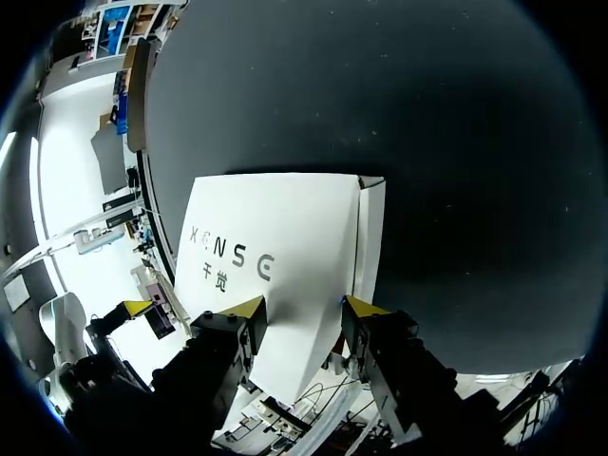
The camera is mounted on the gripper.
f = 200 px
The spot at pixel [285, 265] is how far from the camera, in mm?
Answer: I'd estimate 118 mm.
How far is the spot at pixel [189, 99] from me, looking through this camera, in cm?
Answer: 24.2 cm.
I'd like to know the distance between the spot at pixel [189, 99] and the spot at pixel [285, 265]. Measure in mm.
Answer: Around 326 mm, point to point.
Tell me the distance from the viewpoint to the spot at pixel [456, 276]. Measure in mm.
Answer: 106 mm, roughly.
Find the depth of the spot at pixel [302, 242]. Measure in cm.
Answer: Depth: 11.3 cm.
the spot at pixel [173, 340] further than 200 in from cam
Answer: no
